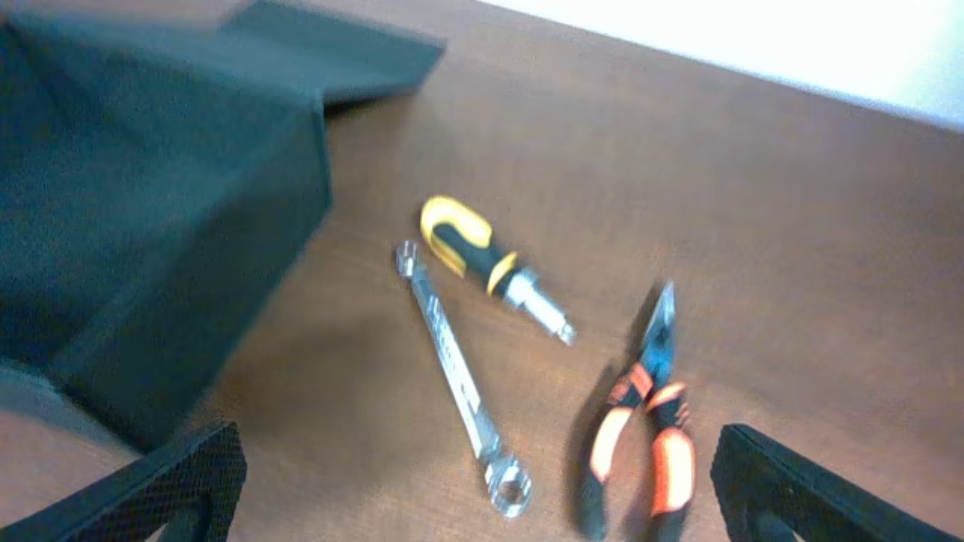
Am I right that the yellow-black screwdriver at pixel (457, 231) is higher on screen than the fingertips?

Yes

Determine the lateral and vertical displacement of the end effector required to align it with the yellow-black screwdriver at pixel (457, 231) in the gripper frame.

Left 1.4 cm, down 3.0 cm

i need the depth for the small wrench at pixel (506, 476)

Approximately 23.6 cm

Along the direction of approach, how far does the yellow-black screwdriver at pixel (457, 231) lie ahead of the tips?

Approximately 20.5 cm

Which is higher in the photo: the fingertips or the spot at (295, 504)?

The fingertips

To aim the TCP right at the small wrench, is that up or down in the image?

Down

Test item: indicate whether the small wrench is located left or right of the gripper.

Right

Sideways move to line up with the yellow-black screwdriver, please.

Left 1.4 cm

